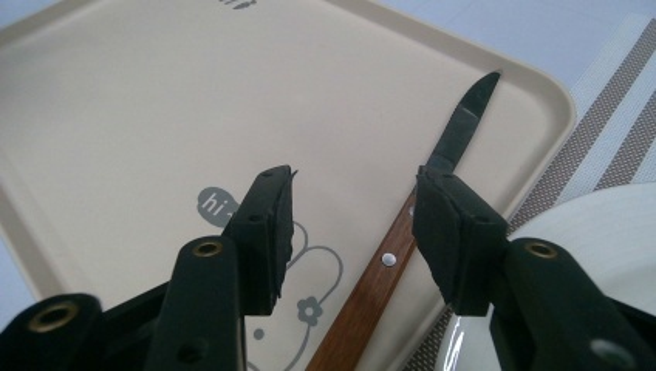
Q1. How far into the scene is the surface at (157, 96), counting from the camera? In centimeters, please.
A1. I'd say 22.8 cm.

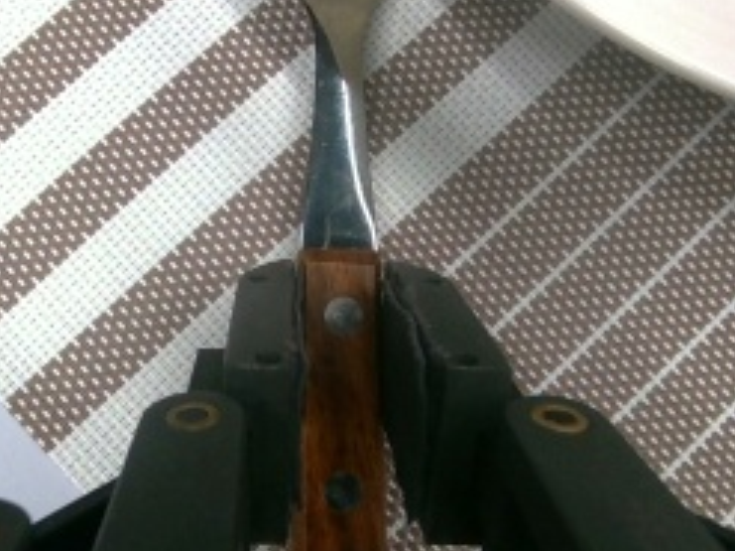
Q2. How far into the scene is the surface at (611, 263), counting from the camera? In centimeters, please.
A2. I'd say 12.0 cm.

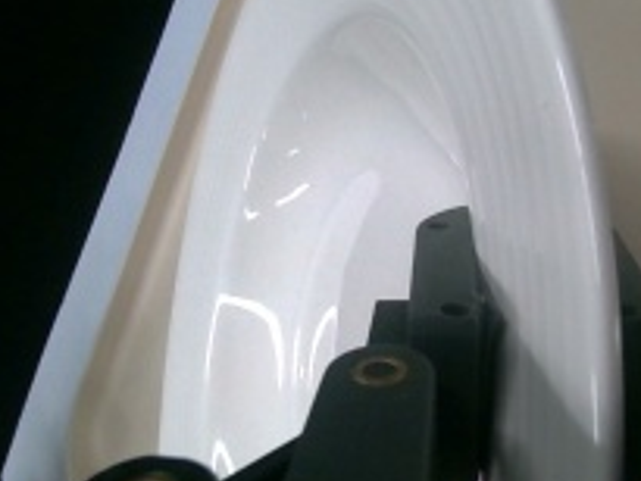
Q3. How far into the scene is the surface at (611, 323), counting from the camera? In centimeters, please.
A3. I'd say 6.1 cm.

